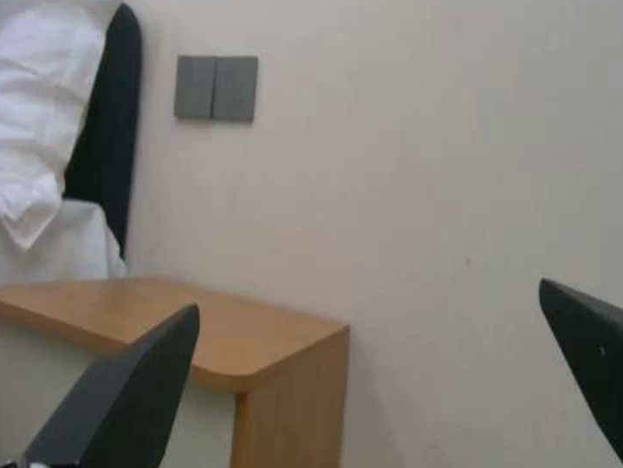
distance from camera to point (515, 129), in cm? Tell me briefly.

Measured from the camera, point (515, 129) is 60.2 cm away.

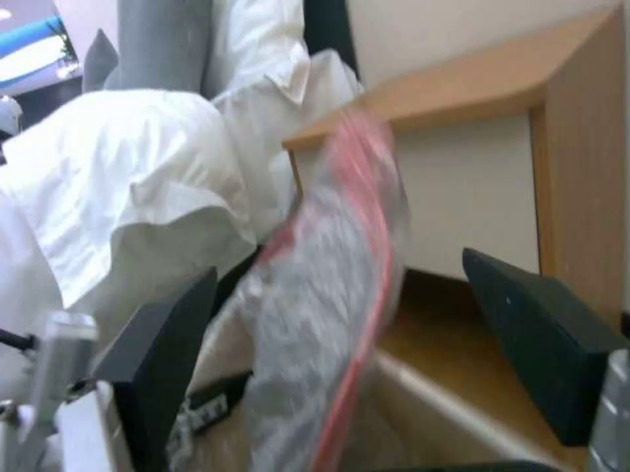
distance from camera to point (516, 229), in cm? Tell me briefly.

Measured from the camera, point (516, 229) is 31.7 cm away.

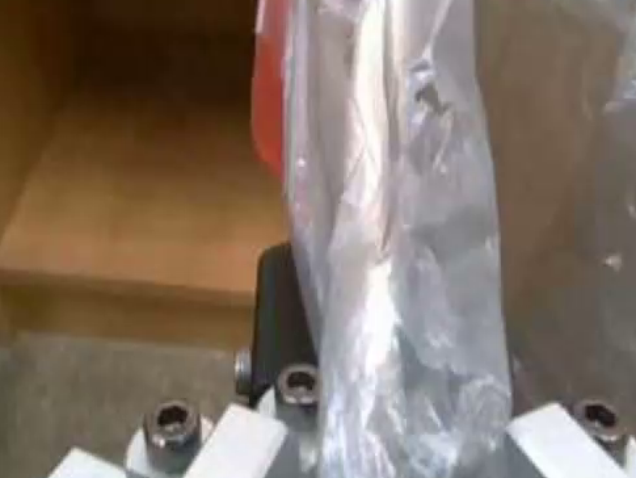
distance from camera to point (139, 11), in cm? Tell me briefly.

Measured from the camera, point (139, 11) is 68.3 cm away.

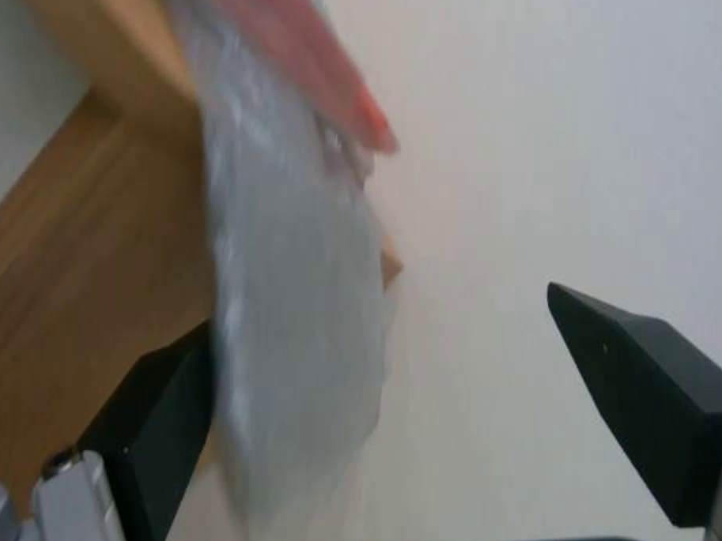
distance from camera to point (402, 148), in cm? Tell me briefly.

Measured from the camera, point (402, 148) is 39.6 cm away.

